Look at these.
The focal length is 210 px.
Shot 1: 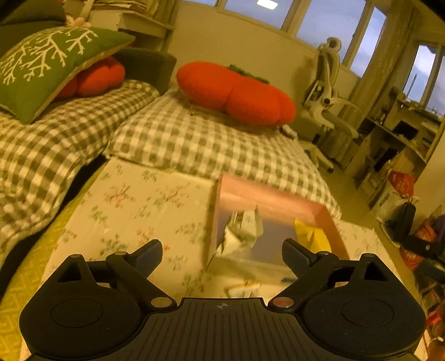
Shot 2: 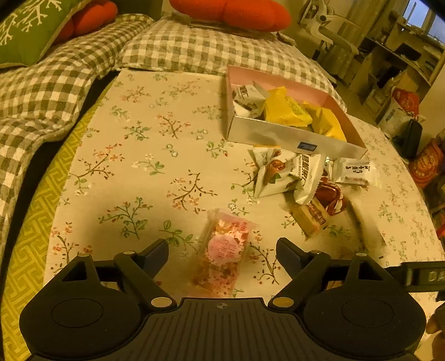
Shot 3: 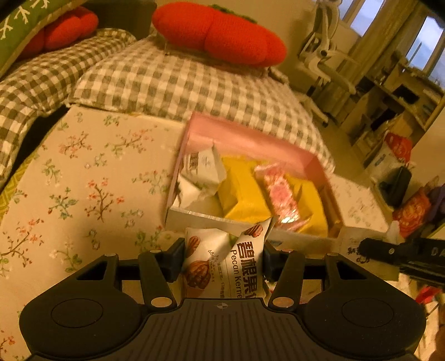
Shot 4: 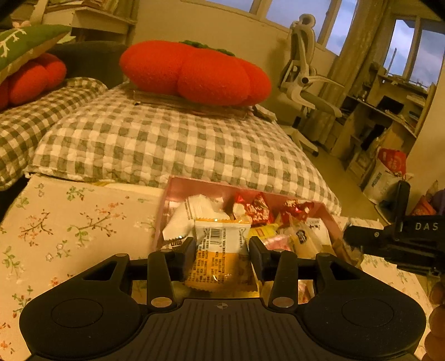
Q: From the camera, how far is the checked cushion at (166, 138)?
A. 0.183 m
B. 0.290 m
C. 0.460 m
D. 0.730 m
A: B
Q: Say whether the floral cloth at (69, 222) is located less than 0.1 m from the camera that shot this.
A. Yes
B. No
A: B
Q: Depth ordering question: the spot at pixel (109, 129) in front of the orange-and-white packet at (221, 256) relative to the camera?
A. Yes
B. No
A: B
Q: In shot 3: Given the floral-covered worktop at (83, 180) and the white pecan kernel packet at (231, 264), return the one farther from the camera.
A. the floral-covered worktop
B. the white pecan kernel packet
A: A
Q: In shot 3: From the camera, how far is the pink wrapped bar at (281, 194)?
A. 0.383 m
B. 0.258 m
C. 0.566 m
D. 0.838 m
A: B
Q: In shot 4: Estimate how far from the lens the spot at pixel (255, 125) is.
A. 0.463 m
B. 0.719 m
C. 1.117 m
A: A
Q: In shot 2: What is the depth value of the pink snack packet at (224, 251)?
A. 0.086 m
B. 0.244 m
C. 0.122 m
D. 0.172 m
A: D
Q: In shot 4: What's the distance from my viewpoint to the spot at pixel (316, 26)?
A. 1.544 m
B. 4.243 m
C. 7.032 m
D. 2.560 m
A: A
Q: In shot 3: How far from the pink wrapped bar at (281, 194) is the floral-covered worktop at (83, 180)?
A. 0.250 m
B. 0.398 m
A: A
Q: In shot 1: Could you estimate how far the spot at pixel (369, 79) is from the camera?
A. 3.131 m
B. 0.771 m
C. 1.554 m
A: C
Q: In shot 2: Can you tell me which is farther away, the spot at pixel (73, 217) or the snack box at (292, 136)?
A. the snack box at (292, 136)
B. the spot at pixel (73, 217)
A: A
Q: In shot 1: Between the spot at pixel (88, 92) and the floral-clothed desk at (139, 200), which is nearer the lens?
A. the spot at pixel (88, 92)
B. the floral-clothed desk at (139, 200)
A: B
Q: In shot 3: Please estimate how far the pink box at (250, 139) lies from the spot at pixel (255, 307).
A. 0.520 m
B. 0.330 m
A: B
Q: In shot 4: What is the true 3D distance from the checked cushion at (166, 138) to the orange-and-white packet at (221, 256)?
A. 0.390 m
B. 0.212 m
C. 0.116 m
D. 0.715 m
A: B
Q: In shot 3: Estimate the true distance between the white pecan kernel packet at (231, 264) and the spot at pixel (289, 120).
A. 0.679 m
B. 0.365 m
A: B
